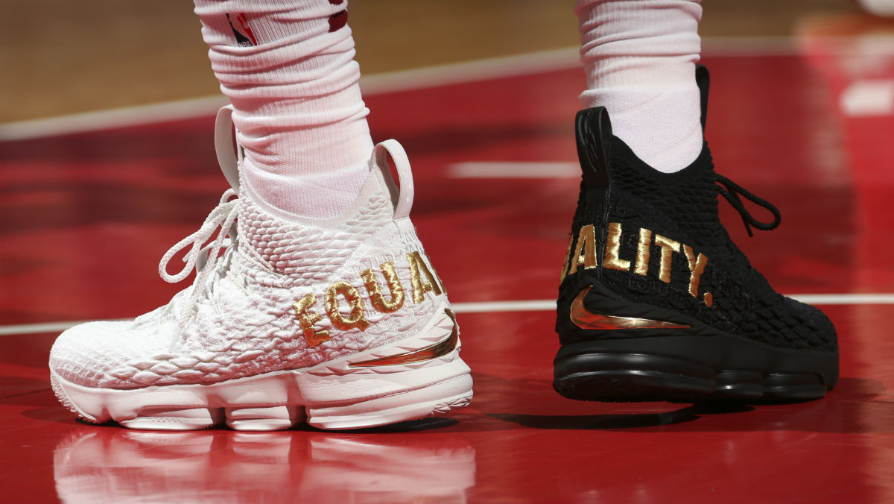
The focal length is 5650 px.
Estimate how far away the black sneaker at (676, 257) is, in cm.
406.6
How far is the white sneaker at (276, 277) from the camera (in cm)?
407.2
